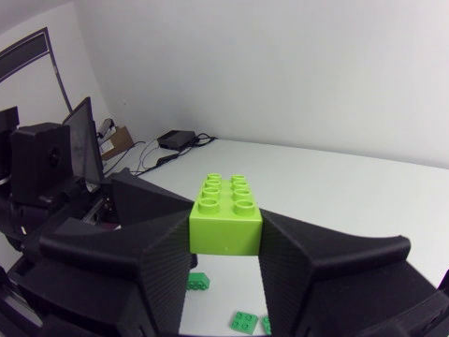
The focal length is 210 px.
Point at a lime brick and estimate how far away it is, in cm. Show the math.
Position in the image: (227, 220)
Opposite edges: (190, 213), (261, 216)
Size in pixels = sqrt((261 - 190)**2 + (216 - 213)**2) = 71 px
True size ~ 3.0 cm
Distance from the camera = focal length * true size / size in pixels = 210 * 3.0 / 71 = 8.9 cm
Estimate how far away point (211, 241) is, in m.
0.086
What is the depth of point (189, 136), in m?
1.043
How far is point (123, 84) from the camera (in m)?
1.592
